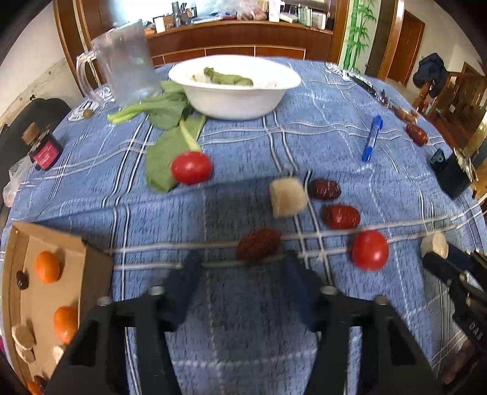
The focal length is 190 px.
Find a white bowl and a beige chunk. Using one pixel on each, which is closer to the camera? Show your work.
White bowl: at (222, 102), depth ≈ 16.6 cm
Beige chunk: at (288, 195), depth ≈ 12.2 cm
Depths: 12.2 < 16.6
Closer to the camera: beige chunk
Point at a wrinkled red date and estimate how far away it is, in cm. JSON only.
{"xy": [337, 215], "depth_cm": 12.5}
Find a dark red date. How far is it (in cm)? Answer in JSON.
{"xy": [323, 190], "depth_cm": 13.7}
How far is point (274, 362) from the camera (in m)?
0.088
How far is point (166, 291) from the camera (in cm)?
7.4
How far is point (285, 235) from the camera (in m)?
0.133
